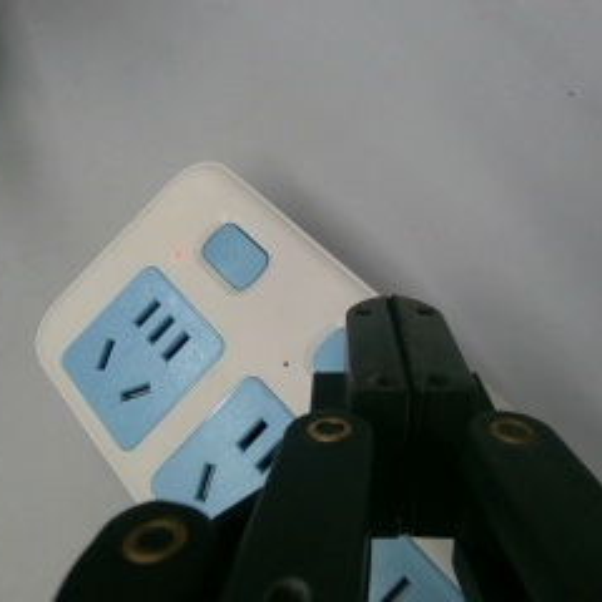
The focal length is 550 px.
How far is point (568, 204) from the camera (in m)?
0.143
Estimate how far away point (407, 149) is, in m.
0.162
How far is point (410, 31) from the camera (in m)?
0.176
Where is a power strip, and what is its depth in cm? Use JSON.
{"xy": [191, 332], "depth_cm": 12.9}
